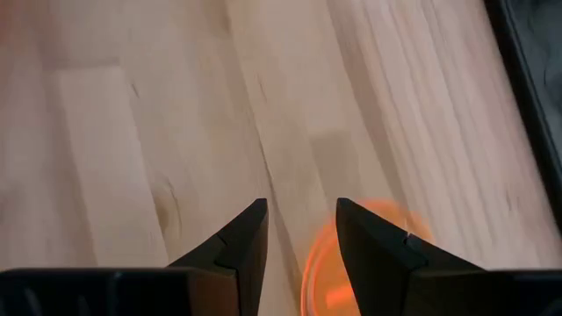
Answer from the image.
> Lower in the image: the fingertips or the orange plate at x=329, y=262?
In the image, the orange plate at x=329, y=262 appears lower than the fingertips.
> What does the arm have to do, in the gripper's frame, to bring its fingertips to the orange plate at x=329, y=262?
In the tool frame, the offset from the fingertips to the orange plate at x=329, y=262 is 0.034 metres right, 0.119 metres down and 0.109 metres forward.
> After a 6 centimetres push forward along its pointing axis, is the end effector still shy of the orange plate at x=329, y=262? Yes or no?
Yes
